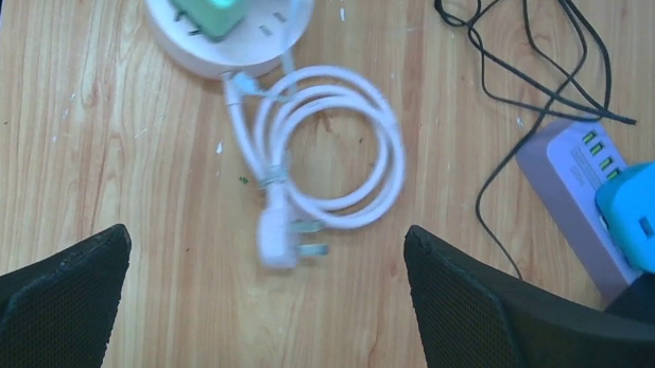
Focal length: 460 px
Drawing a vertical line through the mint-green USB charger plug at (213, 6), how many of the blue plug at (649, 208) and the mint-green USB charger plug at (213, 6) lie strictly to its left in the picture: one or none?
=> none
If some code reports x(the blue plug at (649, 208)) > x(the mint-green USB charger plug at (213, 6)) for this photo, which way across the image, left or right, does its x-axis run?
=> right
